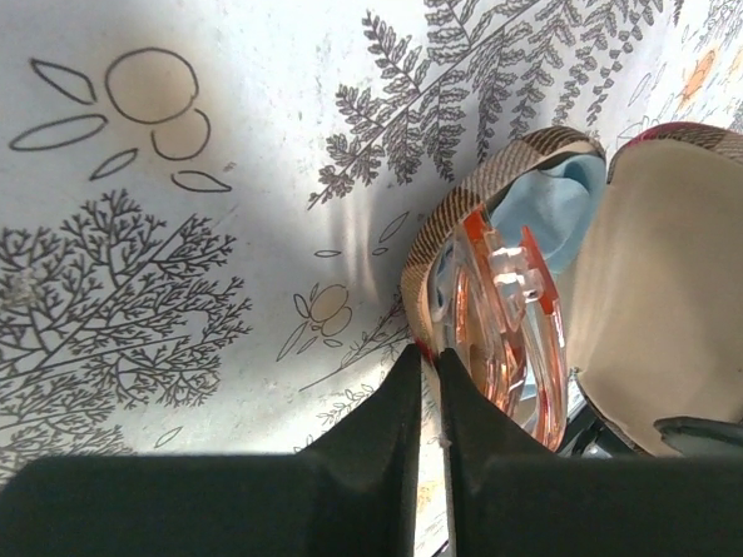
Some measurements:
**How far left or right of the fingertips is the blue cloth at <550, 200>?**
About 30 mm to the right, I think.

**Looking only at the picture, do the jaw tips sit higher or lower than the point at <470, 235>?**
In the picture, the jaw tips appear lower than the point at <470, 235>.

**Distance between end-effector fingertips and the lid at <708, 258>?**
Around 81 mm to the lid at <708, 258>.

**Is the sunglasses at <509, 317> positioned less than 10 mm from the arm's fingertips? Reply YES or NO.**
NO

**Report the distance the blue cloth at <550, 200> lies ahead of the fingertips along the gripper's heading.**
22 mm more.

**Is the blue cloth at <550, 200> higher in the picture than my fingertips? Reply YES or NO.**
YES.

